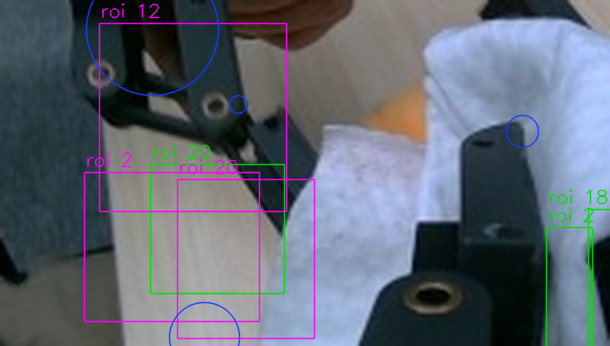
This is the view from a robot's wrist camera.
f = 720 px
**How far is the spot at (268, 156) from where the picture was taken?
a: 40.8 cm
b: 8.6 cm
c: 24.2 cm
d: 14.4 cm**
d

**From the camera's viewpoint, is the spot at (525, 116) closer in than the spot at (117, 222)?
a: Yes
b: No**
a

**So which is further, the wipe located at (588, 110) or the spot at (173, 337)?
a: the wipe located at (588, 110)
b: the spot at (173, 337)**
b

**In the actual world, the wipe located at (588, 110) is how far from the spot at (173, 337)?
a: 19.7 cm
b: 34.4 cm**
a

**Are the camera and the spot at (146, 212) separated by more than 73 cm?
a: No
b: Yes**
a

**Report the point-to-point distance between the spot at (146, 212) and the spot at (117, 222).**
1.1 cm

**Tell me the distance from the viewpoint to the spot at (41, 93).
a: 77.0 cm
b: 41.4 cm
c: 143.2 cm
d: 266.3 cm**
c

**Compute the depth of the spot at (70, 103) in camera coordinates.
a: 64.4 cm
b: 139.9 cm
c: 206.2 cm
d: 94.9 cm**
b

